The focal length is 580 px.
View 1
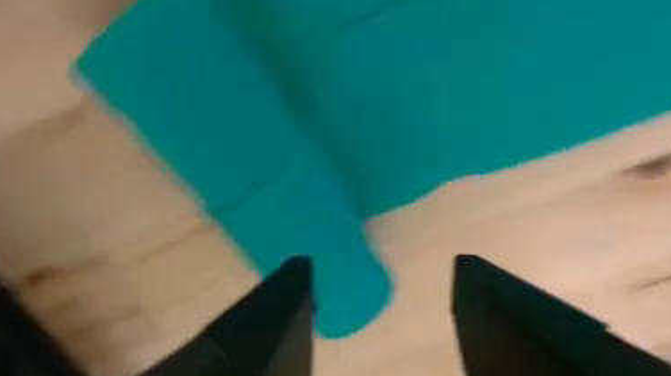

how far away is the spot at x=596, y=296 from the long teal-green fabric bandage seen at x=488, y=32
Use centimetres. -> 11.6 cm.
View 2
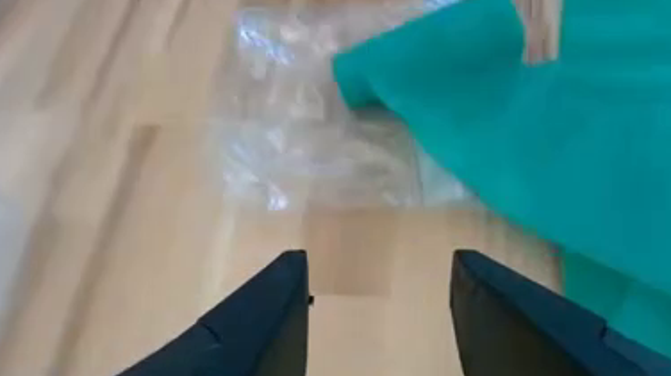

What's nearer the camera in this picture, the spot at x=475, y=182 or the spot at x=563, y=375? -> The spot at x=563, y=375.
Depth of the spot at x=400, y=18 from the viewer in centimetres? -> 37.7 cm.
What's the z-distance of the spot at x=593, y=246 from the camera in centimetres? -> 27.5 cm.
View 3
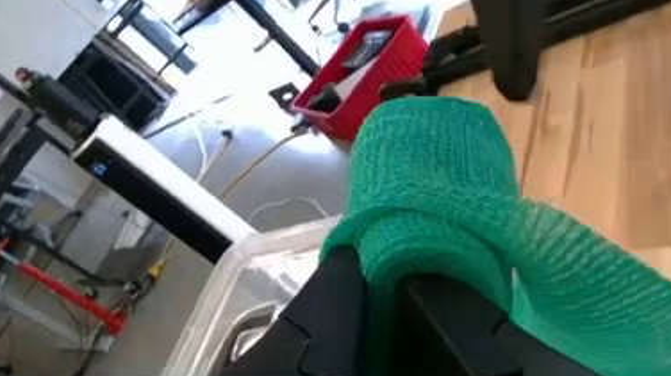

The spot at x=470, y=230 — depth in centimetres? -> 9.8 cm.
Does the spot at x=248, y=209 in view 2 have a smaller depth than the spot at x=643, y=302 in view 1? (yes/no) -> No.
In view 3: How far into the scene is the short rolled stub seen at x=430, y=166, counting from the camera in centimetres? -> 11.1 cm.
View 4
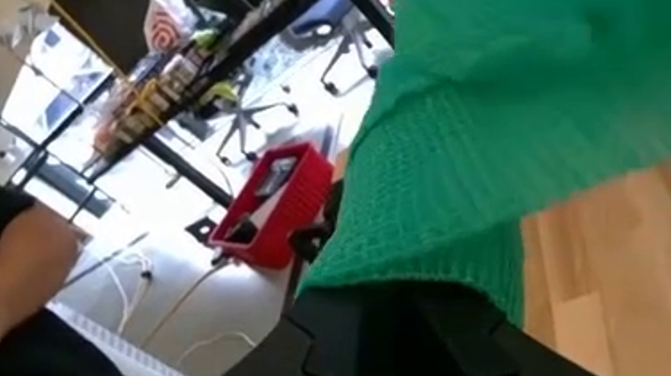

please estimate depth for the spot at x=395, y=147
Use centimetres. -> 10.7 cm.
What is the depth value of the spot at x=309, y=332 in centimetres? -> 7.2 cm.
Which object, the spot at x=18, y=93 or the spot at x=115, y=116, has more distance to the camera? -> The spot at x=18, y=93.
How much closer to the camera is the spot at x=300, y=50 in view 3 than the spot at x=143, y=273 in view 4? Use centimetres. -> 62.4 cm.
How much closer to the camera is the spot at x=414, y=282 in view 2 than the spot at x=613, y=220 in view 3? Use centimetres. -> 16.7 cm.
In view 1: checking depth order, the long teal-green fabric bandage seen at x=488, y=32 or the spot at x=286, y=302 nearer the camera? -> The spot at x=286, y=302.
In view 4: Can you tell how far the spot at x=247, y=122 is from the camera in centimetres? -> 361.8 cm.
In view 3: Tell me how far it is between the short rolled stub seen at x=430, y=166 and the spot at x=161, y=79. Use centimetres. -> 504.3 cm.
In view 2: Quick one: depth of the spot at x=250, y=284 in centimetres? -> 8.9 cm.
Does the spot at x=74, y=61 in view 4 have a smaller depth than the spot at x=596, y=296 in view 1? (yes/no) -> No.
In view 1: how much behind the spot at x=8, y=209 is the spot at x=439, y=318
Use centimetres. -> 4.3 cm.
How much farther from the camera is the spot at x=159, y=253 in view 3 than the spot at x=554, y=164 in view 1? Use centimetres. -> 327.3 cm.
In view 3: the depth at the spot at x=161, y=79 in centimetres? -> 483.7 cm.
